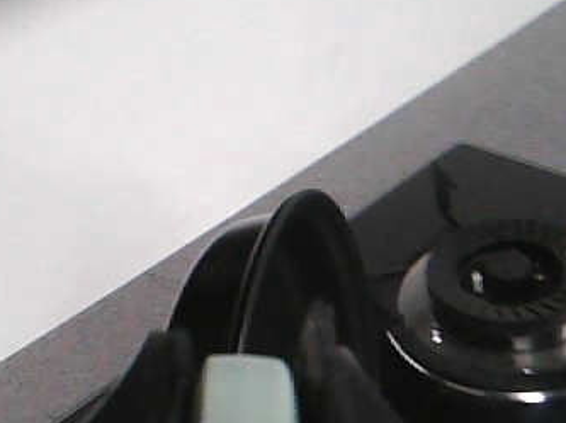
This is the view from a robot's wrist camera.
Input: 0.05 m — is the point at (320, 388) closer than that to the camera? Format: JSON
Output: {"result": false}
Input: Is the point at (135, 405) less than 0.2 m from the camera? Format: JSON
Output: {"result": true}
Input: Along the viewing direction, how far away is the point at (34, 340)? Report lengths in meters. Format: JSON
Output: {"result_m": 0.667}
Input: Identify the one closer to the camera: the point at (337, 17) or the point at (24, 389). Format: JSON
Output: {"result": "point at (24, 389)"}
